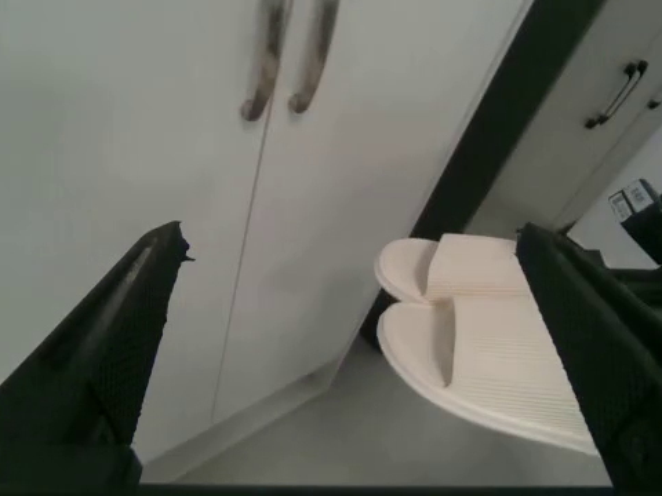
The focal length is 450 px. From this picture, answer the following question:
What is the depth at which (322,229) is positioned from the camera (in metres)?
0.440

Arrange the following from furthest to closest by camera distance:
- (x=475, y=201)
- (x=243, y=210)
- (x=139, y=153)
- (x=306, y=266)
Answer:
1. (x=475, y=201)
2. (x=306, y=266)
3. (x=243, y=210)
4. (x=139, y=153)

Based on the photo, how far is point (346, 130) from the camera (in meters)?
0.387

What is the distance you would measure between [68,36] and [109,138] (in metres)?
0.054

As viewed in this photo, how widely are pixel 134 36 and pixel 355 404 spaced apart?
0.800m

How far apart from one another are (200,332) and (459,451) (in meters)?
0.677

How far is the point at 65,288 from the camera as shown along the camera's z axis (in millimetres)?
272

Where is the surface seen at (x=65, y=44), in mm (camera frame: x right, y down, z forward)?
(-123, -94, 205)

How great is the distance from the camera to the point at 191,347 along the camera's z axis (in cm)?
40.5

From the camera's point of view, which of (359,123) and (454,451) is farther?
(454,451)

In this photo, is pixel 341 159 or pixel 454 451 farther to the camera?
pixel 454 451

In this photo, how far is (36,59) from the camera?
20.0 cm

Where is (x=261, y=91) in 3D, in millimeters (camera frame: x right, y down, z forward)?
(-47, -104, 300)

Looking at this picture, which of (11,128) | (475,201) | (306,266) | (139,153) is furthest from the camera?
(475,201)

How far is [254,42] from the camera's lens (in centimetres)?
27.6

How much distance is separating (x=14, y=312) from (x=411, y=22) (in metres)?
0.359

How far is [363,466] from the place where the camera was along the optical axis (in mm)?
802

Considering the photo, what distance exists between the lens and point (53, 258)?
0.839 ft

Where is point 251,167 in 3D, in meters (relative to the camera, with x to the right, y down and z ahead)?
(-0.059, -0.059, 0.330)

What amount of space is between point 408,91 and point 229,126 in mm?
200

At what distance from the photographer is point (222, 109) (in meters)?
0.286

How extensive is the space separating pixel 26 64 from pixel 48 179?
5.8cm

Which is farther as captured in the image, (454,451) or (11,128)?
(454,451)
